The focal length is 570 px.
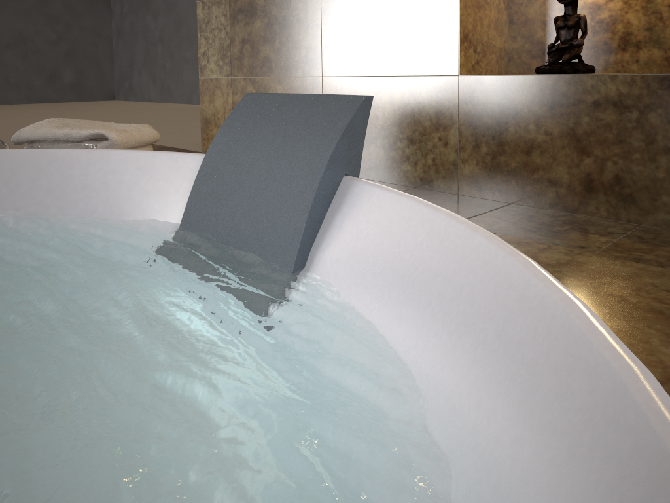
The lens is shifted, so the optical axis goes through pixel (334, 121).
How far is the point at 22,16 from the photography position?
7.91 metres

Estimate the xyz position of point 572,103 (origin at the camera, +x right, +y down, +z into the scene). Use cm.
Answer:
(60, -4, 143)

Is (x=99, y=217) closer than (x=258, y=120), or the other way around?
(x=258, y=120)

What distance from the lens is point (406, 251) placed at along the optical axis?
651 millimetres

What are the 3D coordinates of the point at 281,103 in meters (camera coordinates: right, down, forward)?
(-0.10, -0.03, 1.04)

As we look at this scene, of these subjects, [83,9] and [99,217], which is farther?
[83,9]

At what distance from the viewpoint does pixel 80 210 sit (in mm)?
1161

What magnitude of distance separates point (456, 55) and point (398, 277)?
3.71ft

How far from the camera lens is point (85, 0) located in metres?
8.50

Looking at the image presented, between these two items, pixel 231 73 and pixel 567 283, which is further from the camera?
pixel 231 73

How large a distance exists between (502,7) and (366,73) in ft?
1.61

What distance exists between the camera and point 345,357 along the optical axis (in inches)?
22.3

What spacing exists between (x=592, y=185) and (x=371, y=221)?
2.91 feet

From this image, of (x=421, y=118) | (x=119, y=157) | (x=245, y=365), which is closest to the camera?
(x=245, y=365)

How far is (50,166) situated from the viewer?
1224 millimetres

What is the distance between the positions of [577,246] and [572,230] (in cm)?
13

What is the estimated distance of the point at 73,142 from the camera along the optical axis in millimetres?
1500

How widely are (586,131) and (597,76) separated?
0.14m

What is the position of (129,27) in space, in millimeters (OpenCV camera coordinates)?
(-3049, -1393, 8377)

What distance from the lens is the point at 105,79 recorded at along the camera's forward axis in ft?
28.8

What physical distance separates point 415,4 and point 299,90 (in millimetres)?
620

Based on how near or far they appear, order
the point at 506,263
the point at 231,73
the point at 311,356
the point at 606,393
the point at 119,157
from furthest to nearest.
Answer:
the point at 231,73 → the point at 119,157 → the point at 311,356 → the point at 506,263 → the point at 606,393

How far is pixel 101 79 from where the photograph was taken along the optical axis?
8.72 m
